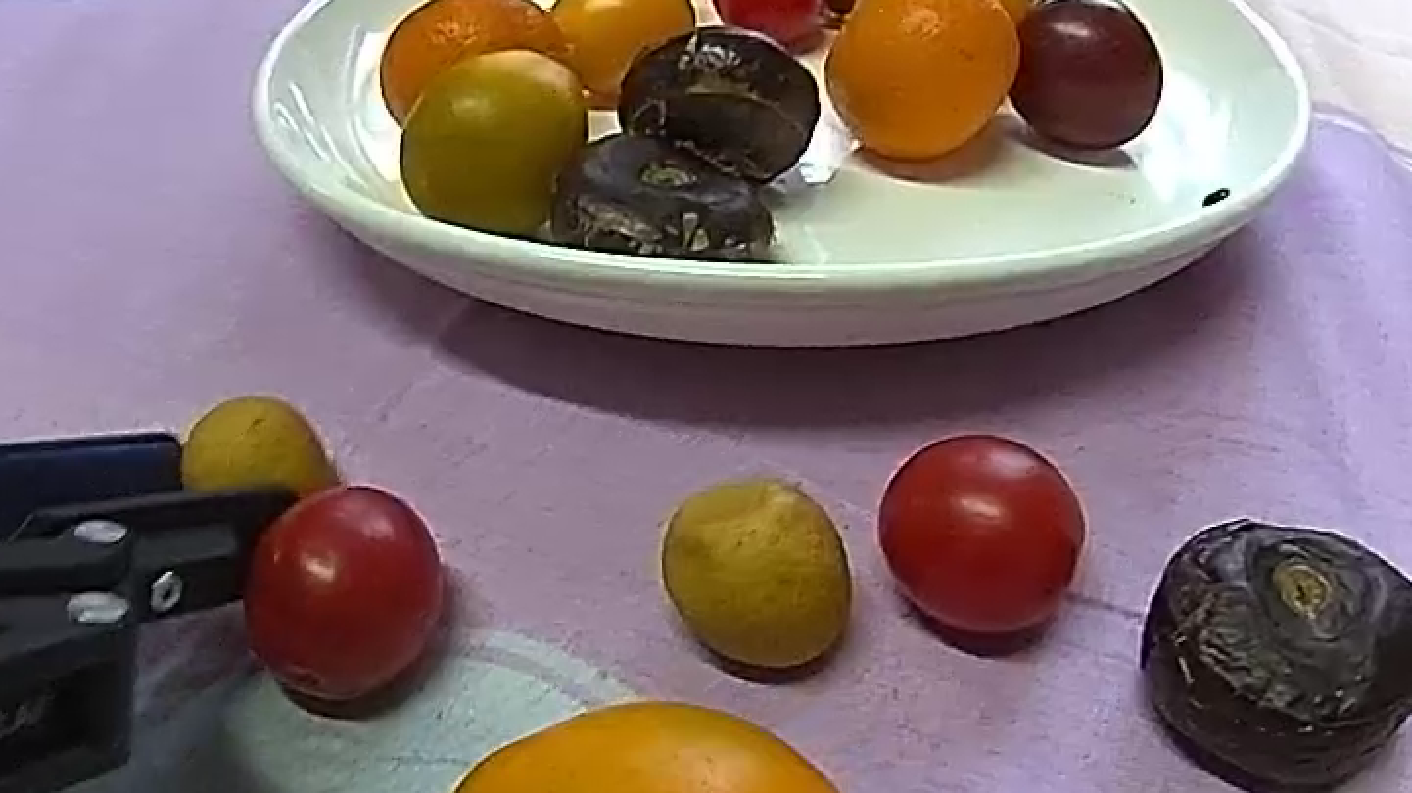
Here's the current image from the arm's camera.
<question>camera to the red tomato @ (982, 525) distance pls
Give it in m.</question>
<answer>0.170m.</answer>
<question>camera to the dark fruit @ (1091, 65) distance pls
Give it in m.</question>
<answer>0.247m.</answer>
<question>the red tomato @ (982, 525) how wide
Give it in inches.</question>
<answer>1.2in.</answer>
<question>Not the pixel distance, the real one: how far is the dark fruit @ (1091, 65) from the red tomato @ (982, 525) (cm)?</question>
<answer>14.2cm.</answer>
